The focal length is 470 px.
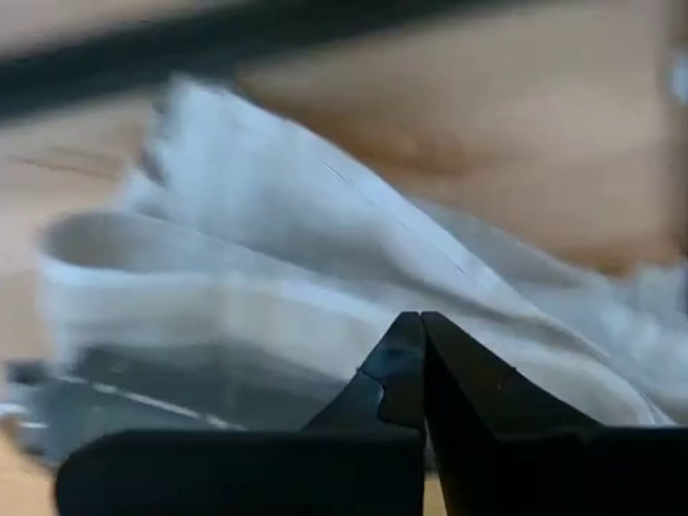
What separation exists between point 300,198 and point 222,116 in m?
0.037

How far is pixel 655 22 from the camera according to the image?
138 mm

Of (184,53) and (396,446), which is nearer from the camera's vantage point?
(396,446)

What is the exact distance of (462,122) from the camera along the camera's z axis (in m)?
0.157

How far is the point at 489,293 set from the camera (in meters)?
0.163

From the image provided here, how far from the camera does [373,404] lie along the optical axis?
0.063 m

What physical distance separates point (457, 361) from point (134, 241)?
0.130 metres

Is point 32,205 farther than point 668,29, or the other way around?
point 32,205

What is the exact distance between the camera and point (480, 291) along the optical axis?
0.163 m

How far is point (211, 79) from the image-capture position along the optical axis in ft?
0.524

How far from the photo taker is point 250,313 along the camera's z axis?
16.8cm

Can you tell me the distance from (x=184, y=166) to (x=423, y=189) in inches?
3.29

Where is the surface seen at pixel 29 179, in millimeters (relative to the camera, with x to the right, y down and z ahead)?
(-120, -30, 187)

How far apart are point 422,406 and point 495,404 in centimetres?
1.0

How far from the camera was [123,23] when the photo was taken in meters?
0.158

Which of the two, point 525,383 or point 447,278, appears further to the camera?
point 447,278

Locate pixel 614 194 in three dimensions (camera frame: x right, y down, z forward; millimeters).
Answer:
(97, -23, 160)
